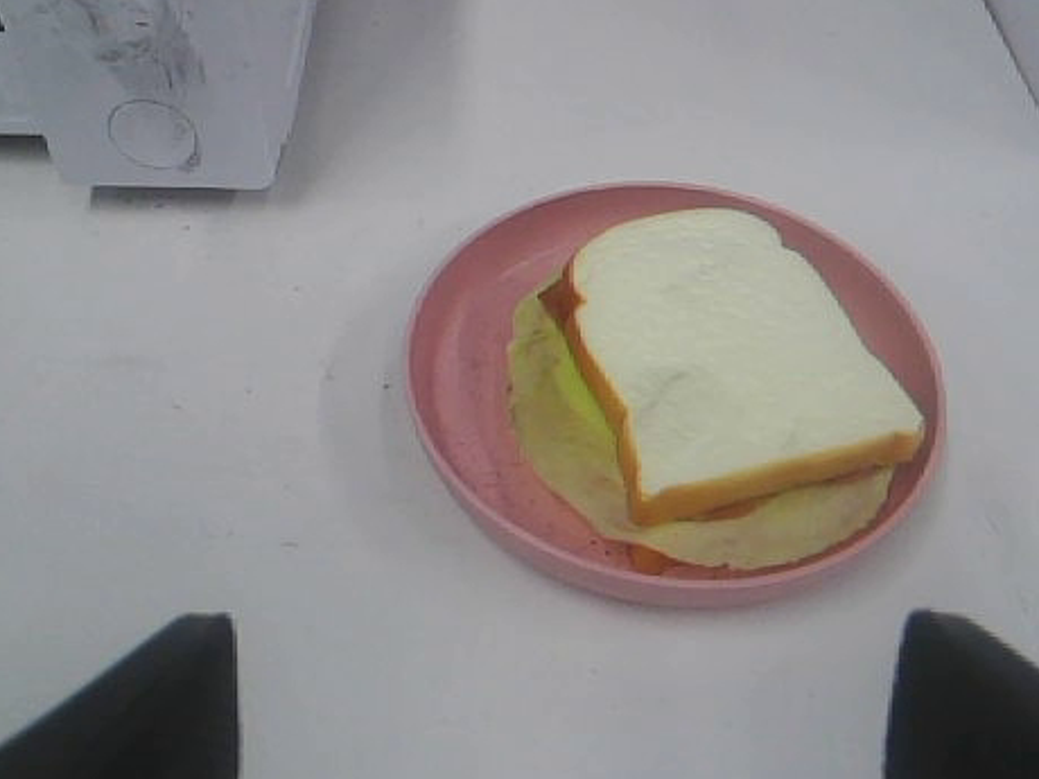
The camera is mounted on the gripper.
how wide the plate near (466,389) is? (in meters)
0.203
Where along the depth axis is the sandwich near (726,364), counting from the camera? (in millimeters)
410
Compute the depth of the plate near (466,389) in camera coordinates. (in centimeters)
45.4
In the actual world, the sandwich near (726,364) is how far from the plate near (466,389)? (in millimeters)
108
